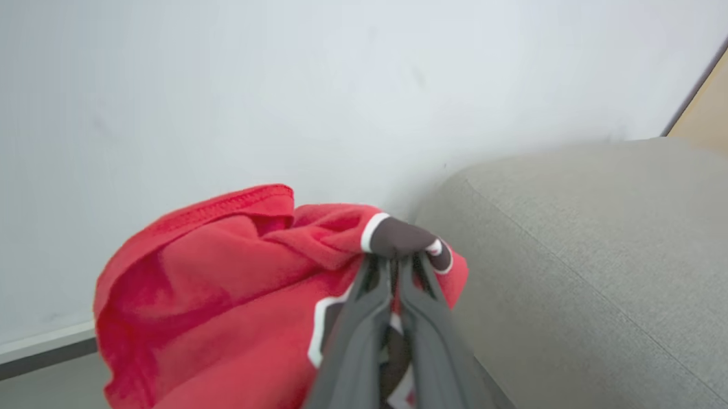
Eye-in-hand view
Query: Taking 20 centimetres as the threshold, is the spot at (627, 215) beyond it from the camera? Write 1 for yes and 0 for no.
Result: 1
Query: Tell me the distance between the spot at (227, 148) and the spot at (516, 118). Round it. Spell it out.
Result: sixty-one centimetres
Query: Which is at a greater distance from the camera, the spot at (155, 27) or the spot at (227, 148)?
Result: the spot at (227, 148)
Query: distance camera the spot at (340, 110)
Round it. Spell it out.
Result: fifty-two centimetres
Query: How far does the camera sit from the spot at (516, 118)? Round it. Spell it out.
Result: seventy-five centimetres
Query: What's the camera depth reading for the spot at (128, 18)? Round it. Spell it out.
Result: thirty-four centimetres
